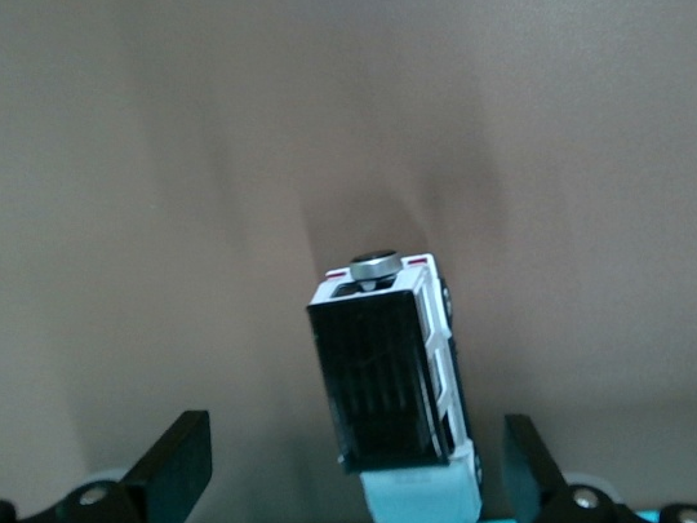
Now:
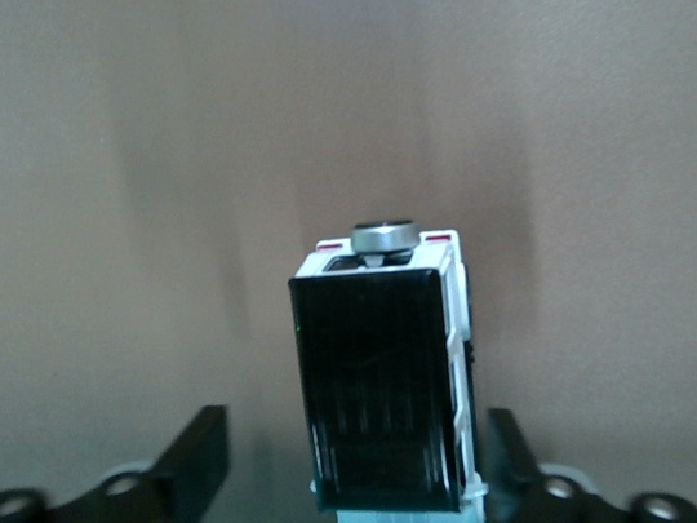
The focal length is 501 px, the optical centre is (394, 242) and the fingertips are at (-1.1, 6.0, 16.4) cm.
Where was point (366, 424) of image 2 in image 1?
[372, 407]
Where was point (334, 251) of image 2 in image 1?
[339, 279]
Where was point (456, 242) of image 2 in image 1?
[431, 262]
